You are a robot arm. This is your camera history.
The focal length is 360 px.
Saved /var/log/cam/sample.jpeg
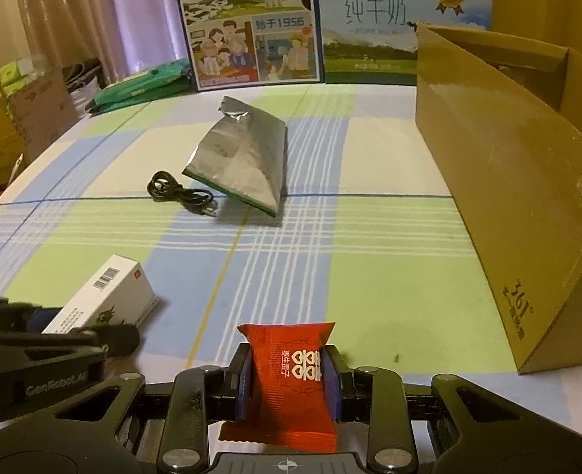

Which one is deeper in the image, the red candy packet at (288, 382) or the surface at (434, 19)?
the surface at (434, 19)
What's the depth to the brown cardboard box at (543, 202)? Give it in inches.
5.7 inches
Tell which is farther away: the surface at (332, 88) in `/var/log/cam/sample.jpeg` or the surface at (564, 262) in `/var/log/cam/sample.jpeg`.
the surface at (332, 88) in `/var/log/cam/sample.jpeg`
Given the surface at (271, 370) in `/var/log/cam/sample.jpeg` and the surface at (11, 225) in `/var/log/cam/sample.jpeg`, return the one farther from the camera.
the surface at (11, 225) in `/var/log/cam/sample.jpeg`
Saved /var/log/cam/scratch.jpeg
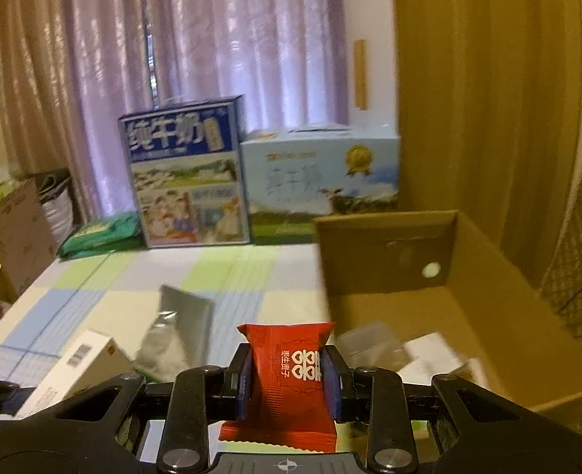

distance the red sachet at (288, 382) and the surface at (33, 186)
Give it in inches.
63.1 inches
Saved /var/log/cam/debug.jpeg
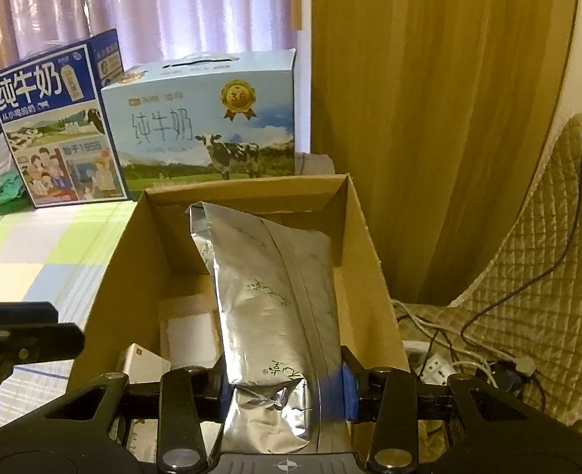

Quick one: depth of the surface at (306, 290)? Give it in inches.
5.0 inches
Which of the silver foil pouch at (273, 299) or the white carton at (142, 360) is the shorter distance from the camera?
the silver foil pouch
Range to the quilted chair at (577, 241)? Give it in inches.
18.1 inches
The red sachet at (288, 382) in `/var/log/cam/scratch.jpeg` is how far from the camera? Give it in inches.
4.9 inches
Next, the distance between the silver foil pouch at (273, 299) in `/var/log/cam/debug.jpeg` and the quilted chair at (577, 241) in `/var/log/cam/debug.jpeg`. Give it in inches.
23.3 inches
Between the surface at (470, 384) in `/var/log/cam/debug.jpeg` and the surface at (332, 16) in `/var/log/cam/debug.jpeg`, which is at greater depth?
the surface at (332, 16) in `/var/log/cam/debug.jpeg`
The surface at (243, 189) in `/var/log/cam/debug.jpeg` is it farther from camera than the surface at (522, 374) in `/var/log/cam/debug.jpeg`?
no
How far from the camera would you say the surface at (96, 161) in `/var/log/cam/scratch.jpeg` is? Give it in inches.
62.5 inches
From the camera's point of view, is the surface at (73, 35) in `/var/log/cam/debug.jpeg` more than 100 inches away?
no
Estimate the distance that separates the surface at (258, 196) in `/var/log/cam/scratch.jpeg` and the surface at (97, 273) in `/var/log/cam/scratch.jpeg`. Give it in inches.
14.0 inches
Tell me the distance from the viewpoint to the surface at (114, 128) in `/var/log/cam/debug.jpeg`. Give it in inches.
18.8 inches
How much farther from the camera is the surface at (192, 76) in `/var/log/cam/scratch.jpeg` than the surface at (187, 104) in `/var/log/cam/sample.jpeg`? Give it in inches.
34.6 inches
